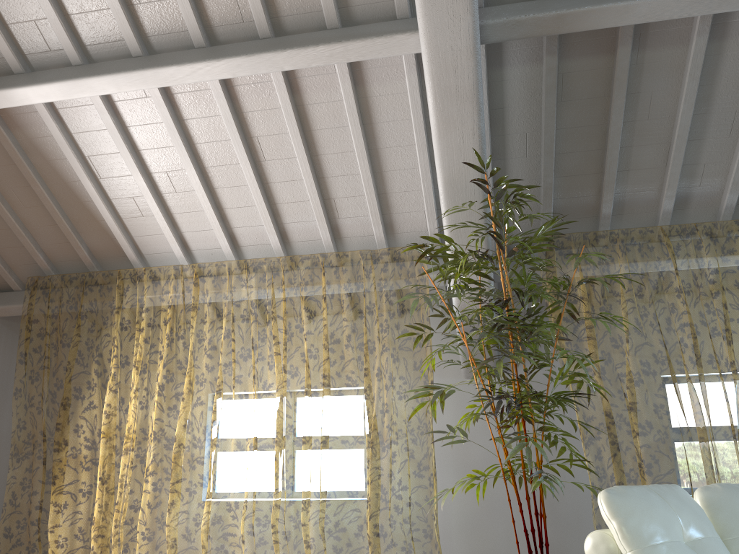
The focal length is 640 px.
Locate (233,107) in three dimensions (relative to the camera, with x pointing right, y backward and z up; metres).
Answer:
(-0.93, -4.37, 1.16)

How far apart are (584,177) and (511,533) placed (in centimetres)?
281

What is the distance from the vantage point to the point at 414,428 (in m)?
11.7

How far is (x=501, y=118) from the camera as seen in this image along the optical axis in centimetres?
430

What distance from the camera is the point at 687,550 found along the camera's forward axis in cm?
208

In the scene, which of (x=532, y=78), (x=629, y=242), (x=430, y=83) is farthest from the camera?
(x=629, y=242)

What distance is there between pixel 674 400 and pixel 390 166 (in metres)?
6.93

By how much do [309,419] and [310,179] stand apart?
1527 centimetres

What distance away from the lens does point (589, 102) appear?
13.7 feet

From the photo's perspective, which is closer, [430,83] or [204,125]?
[430,83]

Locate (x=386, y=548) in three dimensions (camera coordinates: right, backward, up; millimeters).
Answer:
(288, -10869, -4615)

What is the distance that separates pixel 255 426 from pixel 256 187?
1507 cm

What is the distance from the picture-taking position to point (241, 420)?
1329 centimetres

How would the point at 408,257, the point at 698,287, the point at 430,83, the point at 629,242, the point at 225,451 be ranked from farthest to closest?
1. the point at 225,451
2. the point at 408,257
3. the point at 629,242
4. the point at 698,287
5. the point at 430,83

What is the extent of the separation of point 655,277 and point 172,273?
28.5ft

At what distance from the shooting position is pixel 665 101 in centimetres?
413

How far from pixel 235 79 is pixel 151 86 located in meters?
0.54

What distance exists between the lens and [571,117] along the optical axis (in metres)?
4.26

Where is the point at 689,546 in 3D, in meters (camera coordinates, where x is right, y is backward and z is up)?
(1.06, -2.13, -0.90)

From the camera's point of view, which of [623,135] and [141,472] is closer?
[623,135]

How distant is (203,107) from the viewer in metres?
4.40

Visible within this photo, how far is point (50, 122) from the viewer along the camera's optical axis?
14.8 feet

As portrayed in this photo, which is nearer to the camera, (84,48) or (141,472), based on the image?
(84,48)
